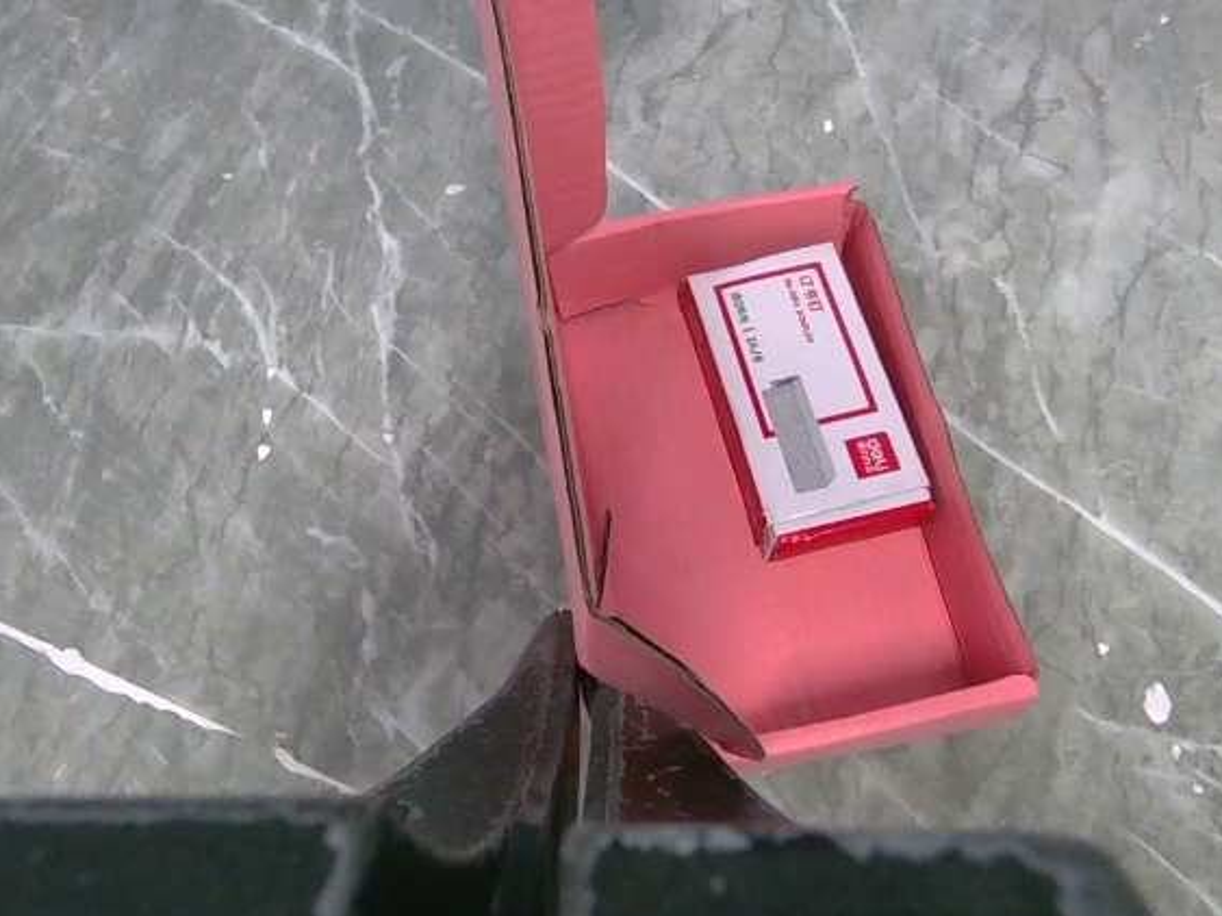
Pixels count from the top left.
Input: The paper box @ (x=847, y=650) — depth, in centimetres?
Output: Estimated at 20.7 cm.
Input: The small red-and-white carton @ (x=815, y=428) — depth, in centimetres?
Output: Estimated at 20.9 cm.
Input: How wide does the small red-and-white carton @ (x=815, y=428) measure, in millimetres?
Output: My estimate is 39 mm.
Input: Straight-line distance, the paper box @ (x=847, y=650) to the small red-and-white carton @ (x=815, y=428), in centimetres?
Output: Just about 5.0 cm.
